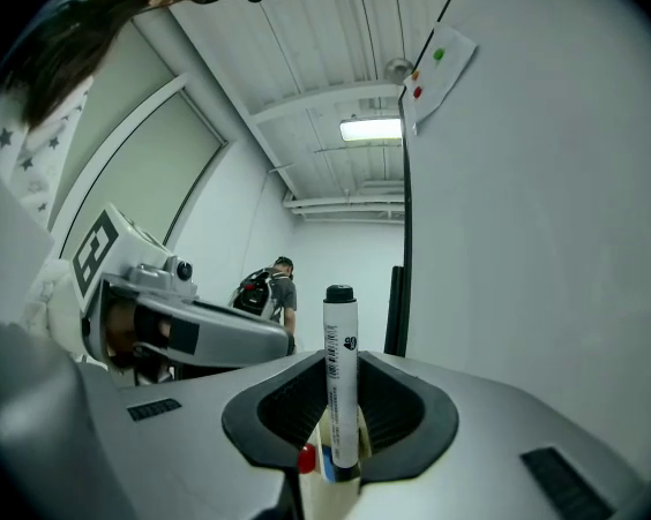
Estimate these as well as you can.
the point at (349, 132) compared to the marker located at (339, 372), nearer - The marker located at (339, 372).
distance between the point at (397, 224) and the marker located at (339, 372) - 2.45 metres.
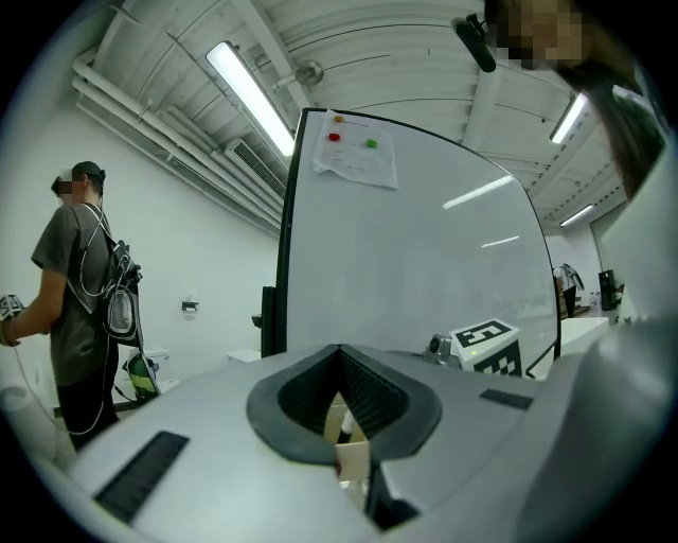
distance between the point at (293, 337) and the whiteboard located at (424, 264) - 0.28 metres.
